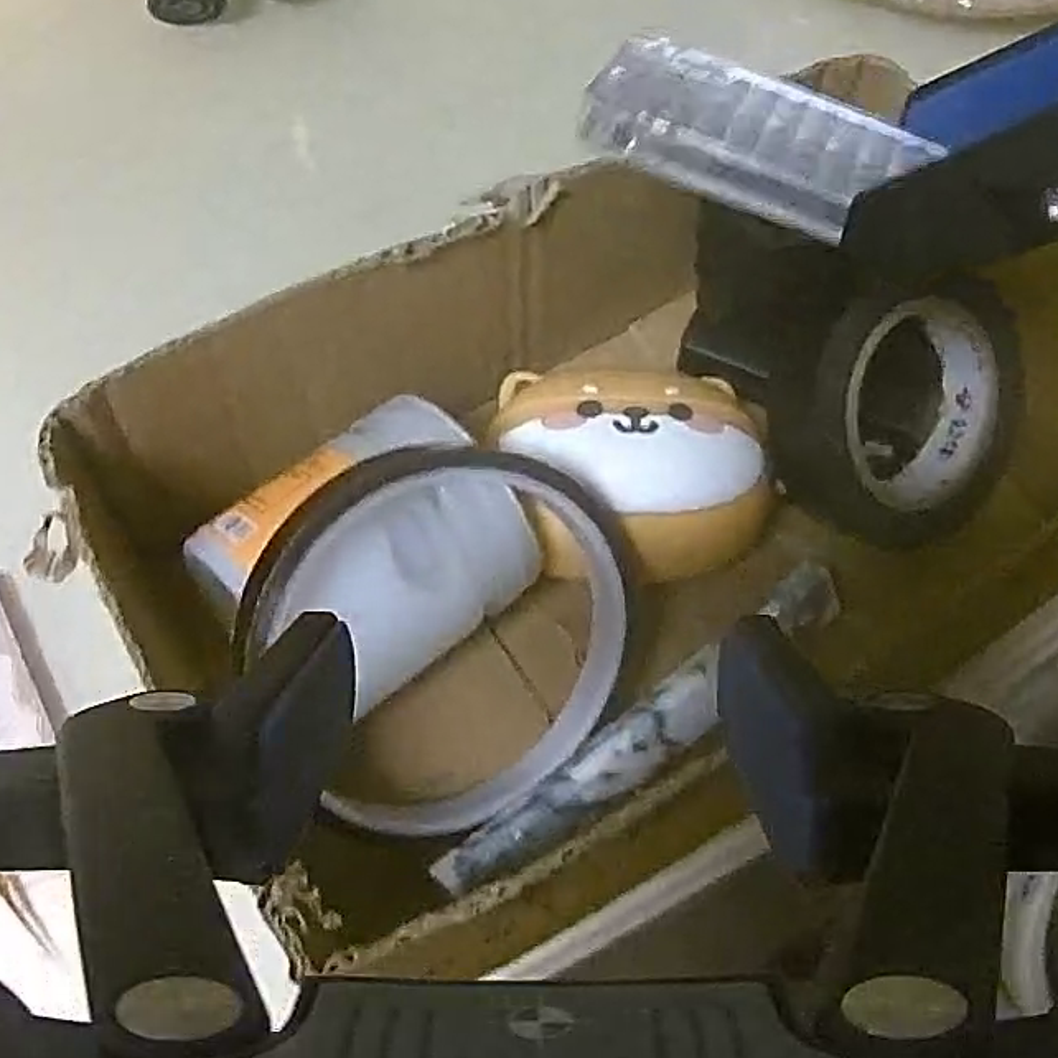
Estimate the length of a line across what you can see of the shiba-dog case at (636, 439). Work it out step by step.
Real size ≈ 6.2 cm
Edge pixels: (559, 370), (753, 545)
Apparent size = √((753 - 559)² + (545 - 370)²) = 261 px
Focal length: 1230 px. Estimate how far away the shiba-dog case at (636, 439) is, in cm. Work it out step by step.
Distance from the camera = focal length × real size / apparent size = 1230 × 6.2 / 261 = 29.2 cm
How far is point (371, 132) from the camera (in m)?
0.40
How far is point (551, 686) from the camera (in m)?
0.28
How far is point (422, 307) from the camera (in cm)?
28.7
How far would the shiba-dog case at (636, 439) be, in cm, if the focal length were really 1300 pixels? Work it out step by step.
Distance from the camera = focal length × real size / apparent size = 1300 × 6.2 / 261 = 30.9 cm
